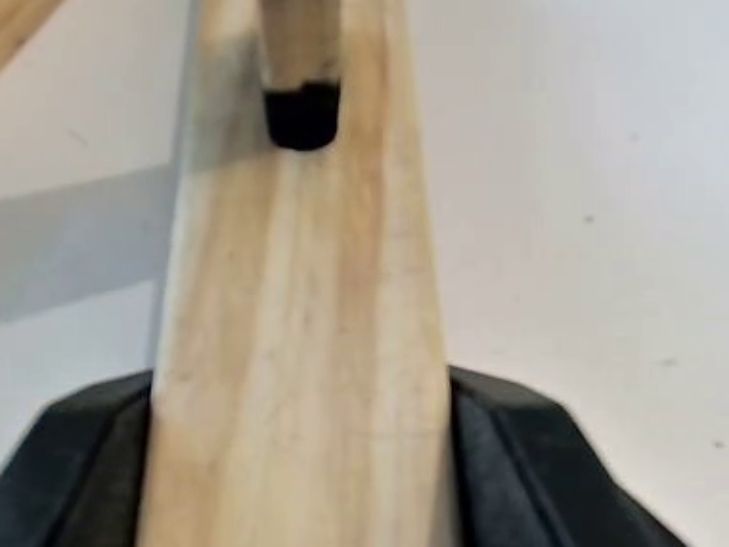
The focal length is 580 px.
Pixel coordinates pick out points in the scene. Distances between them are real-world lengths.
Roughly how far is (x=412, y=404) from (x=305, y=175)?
0.044 metres

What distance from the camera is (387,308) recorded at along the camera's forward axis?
91 millimetres

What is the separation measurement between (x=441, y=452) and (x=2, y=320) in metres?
0.081

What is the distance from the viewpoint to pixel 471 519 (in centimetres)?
7.5

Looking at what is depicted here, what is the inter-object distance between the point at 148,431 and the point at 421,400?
4.0 centimetres

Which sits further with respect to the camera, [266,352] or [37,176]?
[37,176]

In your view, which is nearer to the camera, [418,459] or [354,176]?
[418,459]

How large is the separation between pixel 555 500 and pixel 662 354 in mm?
61

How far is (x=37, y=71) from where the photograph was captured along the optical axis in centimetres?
14.3

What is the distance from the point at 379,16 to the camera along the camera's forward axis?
0.129 meters

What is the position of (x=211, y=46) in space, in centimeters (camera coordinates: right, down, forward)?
(-3.1, -4.5, 12.1)

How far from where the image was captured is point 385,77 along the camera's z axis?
118mm

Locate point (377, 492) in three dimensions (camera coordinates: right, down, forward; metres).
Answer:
(0.002, 0.029, 0.075)

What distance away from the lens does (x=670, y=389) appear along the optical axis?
10.7 cm

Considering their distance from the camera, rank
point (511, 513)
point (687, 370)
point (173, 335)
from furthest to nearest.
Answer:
point (687, 370)
point (173, 335)
point (511, 513)

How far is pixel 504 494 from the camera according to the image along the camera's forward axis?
0.220 ft

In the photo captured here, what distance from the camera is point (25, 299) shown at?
0.102 m

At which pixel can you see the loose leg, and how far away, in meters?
(305, 454), 0.077 meters
